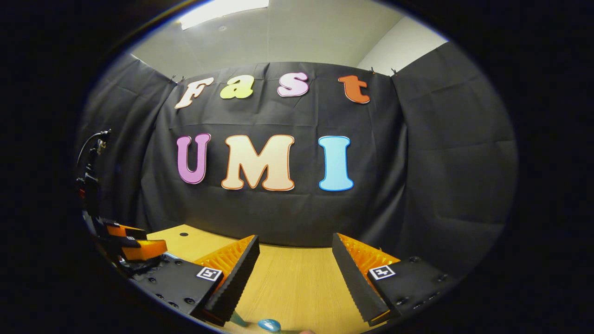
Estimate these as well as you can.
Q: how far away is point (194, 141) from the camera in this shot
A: 714 millimeters
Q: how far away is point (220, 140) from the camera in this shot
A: 730 millimeters
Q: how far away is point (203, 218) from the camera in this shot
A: 690 millimeters
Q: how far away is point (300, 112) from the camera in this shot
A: 789 millimeters
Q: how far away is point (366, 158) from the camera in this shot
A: 748 millimeters
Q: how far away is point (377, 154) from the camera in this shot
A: 748 millimeters
